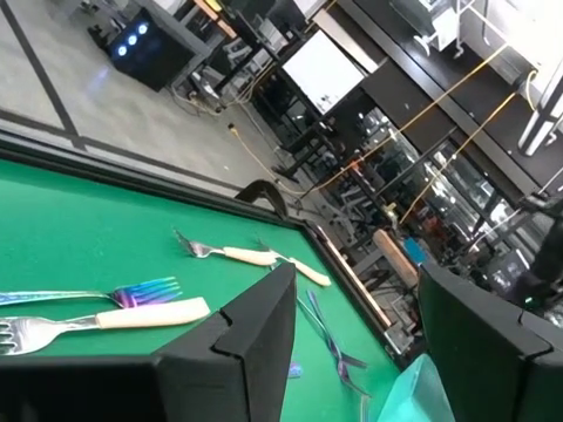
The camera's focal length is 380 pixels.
the iridescent fork near (x=158, y=291) left/right from fingers: left by 15.2 centimeters
remaining stroke from the jaw tips to the iridescent fork near (x=158, y=291): 18.7 centimeters
distance, fingertips to the cream-handled fork near (x=9, y=335): 22.4 centimeters
lateral correction for the handle near (x=180, y=312): left
jaw tips to the handle near (x=180, y=312) forward along the tool axis: 18.3 centimeters
